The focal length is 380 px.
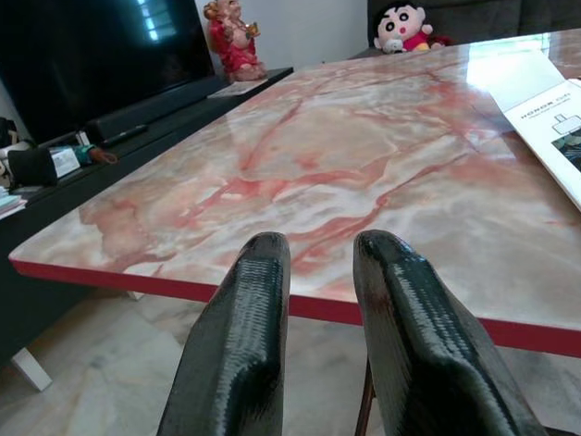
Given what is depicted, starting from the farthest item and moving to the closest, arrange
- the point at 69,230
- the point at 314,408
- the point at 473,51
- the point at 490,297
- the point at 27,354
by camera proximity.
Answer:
the point at 27,354
the point at 314,408
the point at 473,51
the point at 69,230
the point at 490,297

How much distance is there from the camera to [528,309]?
0.615ft

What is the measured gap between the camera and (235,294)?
0.066 metres

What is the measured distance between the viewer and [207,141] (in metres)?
0.570

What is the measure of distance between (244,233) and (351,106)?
344 millimetres

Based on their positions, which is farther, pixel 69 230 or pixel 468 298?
pixel 69 230

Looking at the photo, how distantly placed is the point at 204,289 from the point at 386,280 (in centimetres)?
21.0

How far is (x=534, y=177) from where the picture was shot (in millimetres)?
293

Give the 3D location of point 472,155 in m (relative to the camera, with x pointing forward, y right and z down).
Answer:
(0.346, 0.168, -0.057)

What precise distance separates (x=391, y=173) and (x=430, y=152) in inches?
2.22

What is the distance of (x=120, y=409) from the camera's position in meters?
1.031

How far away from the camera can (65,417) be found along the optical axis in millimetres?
1041

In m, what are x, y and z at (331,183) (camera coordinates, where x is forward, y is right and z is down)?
(0.354, 0.038, -0.032)

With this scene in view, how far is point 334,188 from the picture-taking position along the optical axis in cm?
34.5

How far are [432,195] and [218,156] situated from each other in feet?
0.952

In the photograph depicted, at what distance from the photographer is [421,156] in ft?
1.200

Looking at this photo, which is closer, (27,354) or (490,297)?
(490,297)

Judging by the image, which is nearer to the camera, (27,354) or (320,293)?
(320,293)

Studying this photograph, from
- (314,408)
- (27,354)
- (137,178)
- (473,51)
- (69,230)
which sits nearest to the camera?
(69,230)

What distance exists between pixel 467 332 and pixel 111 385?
1.278m

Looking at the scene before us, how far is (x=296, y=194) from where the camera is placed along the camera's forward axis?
13.77 inches

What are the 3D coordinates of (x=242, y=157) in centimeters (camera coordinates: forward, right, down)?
(47.0, -6.0, -7.5)

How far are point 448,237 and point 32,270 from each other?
358mm
